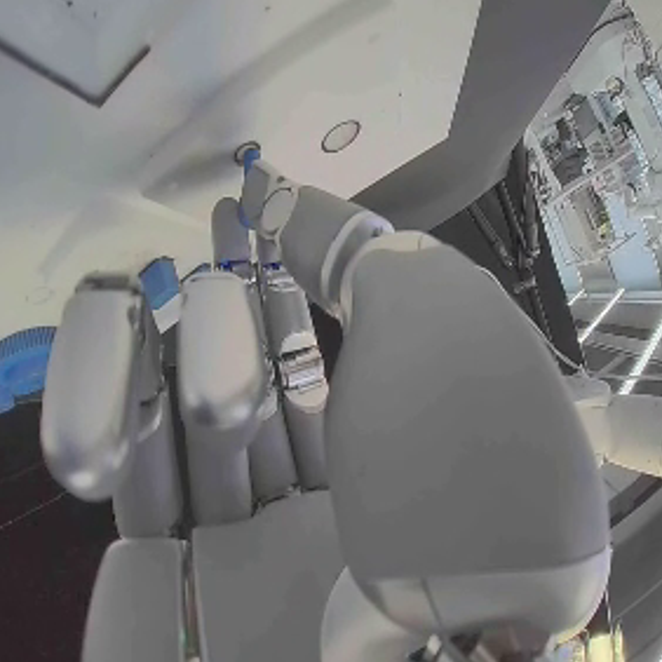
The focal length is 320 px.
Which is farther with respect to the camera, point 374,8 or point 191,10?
point 374,8

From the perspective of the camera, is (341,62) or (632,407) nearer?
(341,62)

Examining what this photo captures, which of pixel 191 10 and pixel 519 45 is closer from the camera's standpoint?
pixel 191 10

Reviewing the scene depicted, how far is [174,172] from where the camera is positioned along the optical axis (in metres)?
0.112

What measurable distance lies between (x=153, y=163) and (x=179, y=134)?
14 mm

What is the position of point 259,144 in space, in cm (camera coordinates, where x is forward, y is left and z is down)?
(12.3, 3.1, -6.3)

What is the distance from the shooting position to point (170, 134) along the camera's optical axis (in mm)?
94

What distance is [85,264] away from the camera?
0.409ft

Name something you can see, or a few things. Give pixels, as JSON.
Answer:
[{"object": "gear", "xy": [19, 367]}, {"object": "board", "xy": [64, 22]}]

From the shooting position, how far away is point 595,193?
260.8 cm

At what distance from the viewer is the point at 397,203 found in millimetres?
326

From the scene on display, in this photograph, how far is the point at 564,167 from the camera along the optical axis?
2642mm

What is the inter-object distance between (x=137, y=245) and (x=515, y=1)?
0.698ft

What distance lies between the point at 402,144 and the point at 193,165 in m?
0.144

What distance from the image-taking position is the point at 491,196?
0.631 meters

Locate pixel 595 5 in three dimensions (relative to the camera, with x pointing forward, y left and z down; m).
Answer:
(0.122, -0.181, -0.178)

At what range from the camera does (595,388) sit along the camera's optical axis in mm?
360

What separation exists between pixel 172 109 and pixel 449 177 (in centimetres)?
33.1
